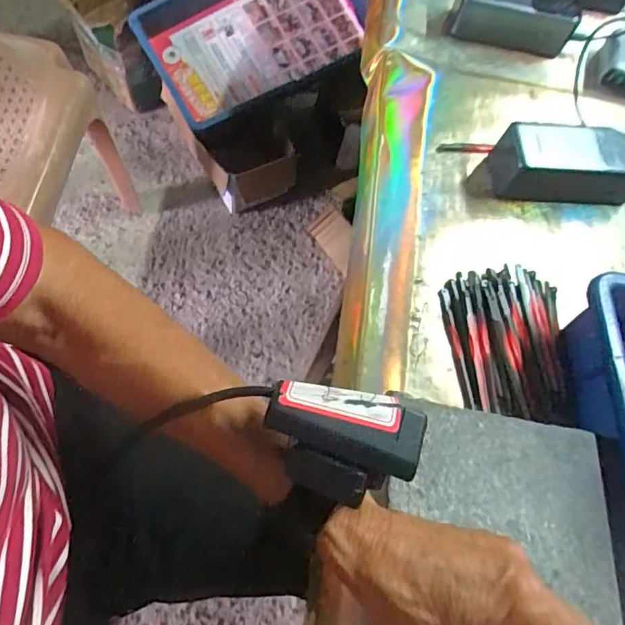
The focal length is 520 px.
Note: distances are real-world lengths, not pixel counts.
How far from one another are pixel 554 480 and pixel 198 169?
933mm

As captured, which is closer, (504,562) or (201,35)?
(504,562)

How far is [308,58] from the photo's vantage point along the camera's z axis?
973mm

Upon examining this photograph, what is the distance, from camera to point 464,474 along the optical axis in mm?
340

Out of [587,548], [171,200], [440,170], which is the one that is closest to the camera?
[587,548]

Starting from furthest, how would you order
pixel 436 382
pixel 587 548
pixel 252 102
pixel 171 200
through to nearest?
pixel 171 200 → pixel 252 102 → pixel 436 382 → pixel 587 548

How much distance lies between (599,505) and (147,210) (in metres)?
0.919

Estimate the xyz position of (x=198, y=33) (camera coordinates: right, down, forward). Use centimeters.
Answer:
(-23.1, -56.5, 98.7)

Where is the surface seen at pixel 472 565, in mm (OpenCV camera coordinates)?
(67, 107, 239)

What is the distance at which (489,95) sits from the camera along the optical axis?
1.765 feet

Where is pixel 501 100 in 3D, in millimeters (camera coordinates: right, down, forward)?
(194, -221, 539)

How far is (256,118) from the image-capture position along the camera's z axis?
3.125 feet

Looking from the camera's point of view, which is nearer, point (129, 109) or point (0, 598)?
point (0, 598)

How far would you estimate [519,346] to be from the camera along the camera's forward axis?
41.8cm

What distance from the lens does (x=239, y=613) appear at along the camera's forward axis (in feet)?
2.714

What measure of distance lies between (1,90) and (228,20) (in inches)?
21.21

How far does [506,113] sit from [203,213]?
0.667 m

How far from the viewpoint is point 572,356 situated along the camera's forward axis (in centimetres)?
41.8

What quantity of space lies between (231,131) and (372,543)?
0.835 metres

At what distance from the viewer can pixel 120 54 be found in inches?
37.42

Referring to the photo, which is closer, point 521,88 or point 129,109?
point 521,88

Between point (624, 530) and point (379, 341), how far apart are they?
0.635ft

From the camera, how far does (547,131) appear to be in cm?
46.0
